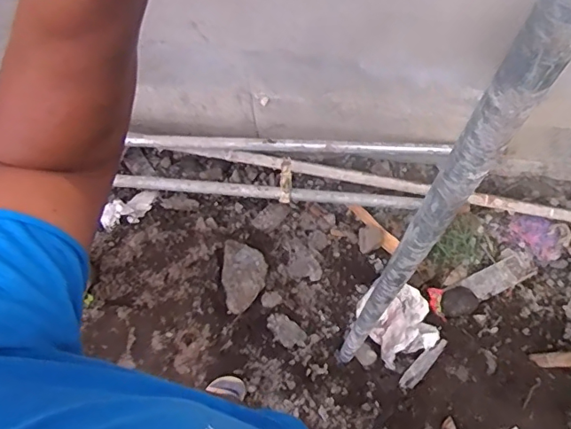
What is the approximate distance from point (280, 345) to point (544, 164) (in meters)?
1.318

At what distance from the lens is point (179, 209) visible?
6.199 feet

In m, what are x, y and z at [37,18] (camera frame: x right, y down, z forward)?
(-0.129, -0.102, 0.258)

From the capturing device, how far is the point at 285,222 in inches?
77.84

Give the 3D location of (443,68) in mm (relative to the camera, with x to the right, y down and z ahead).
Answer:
(511, -471, 1601)

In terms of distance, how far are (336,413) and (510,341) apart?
733 mm

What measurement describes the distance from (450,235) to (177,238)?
1097mm

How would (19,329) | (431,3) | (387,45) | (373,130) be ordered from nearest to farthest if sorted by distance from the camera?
(19,329) < (431,3) < (387,45) < (373,130)

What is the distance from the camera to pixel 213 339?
5.032ft

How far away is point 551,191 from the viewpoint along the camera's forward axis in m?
2.091

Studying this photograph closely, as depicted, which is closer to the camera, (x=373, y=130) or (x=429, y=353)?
(x=429, y=353)

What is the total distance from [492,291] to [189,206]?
1232mm

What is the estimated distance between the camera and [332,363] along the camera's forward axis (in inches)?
64.64

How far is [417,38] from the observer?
4.996 feet

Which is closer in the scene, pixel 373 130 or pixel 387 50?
pixel 387 50

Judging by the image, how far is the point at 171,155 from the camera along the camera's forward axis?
2.053m

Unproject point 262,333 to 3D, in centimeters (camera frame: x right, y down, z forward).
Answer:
(-7.3, 38.3, 159.2)

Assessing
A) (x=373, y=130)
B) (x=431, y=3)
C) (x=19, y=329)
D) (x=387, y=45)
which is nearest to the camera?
(x=19, y=329)

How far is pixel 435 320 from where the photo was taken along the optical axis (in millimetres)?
1803

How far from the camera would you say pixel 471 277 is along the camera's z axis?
196.8 centimetres

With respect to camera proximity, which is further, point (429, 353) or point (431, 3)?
point (429, 353)

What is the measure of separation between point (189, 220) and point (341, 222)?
0.639 m

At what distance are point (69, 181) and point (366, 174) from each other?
67.49 inches
